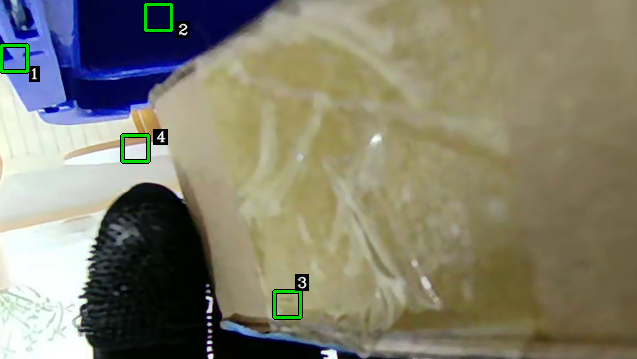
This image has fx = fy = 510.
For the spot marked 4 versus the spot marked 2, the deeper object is the spot marked 4.
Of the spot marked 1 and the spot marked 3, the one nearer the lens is the spot marked 3.
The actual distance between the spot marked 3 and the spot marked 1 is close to 0.117 m.
